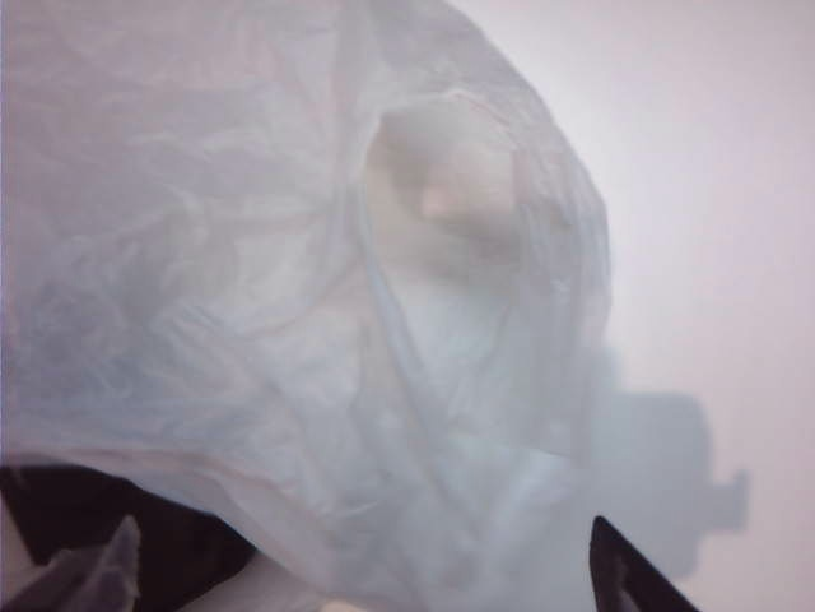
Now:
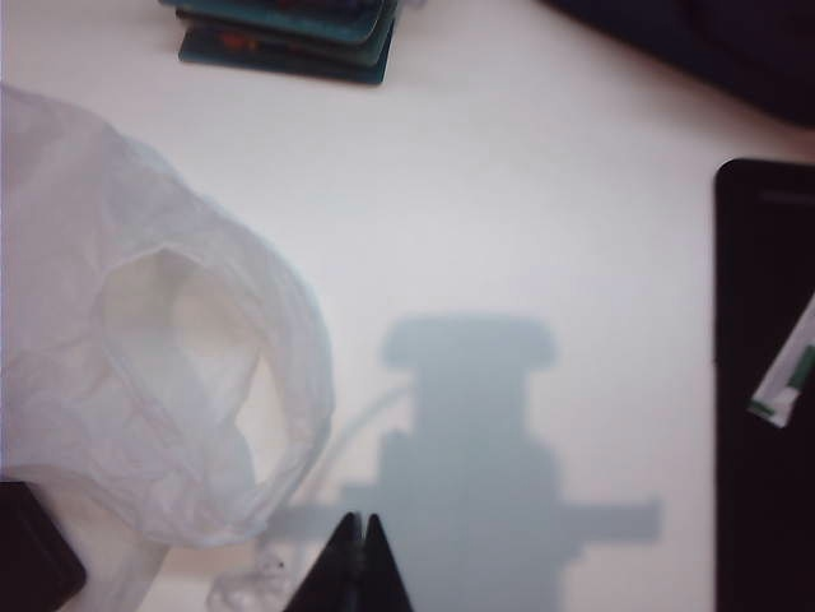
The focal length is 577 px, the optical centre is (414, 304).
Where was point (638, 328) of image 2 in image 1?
out of view
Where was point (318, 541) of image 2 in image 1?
[569, 555]
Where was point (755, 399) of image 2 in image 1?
out of view
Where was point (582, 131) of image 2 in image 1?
out of view
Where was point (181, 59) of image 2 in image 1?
out of view
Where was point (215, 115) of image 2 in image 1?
out of view
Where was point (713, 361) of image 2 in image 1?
out of view
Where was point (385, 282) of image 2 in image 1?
[716, 203]
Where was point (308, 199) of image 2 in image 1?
[613, 57]
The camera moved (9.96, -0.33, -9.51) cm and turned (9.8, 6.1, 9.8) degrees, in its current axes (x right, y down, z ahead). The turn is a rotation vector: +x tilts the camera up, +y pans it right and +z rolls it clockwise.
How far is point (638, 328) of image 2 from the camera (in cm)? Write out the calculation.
Match in image 1: out of view, so can't triangulate
Depth ≈ 31.6 cm
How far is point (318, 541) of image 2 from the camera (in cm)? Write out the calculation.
Match in image 1: (569, 555)
Lens distortion: small
With the camera's turn undone = (569, 555) rotated by (-9.8, -6.1, -9.8) degrees = (567, 645)
Parallax in x = 567 − 318 = 249 px
Pixels from centre = 567 − 414 = 153 px
Depth = (focal length × move right − pixels from centre × move ahead) ÷ parallax = (577 × 9.96 − 153 × (-9.51)) ÷ 249 = (5746.92 − (-1455.03)) ÷ 249 = 7201.95 ÷ 249 = 28.9 cm
